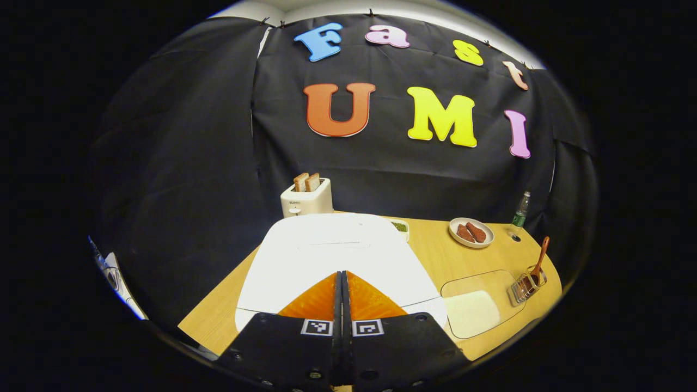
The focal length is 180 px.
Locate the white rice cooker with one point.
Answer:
[332,256]

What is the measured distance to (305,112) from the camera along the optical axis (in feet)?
2.245

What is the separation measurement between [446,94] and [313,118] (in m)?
0.638

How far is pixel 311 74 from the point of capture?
599 mm

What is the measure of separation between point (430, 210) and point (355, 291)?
75.2 centimetres

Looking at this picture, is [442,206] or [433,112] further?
[442,206]

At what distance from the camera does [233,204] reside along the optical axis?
0.679m

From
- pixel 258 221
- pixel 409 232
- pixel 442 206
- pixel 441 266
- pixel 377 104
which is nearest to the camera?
pixel 441 266

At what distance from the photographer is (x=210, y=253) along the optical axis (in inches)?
22.68

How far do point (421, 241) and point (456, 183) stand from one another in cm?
39.0

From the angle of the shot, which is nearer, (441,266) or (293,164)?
(441,266)

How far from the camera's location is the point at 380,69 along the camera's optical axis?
0.564m

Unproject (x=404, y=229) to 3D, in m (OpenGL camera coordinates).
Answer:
(0.204, -0.122, -0.585)

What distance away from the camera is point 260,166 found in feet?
2.518

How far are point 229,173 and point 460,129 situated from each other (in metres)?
1.060

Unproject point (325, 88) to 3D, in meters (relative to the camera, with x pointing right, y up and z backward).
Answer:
(-0.100, 0.569, -0.631)

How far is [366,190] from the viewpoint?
0.778 meters

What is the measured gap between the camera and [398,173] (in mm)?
729
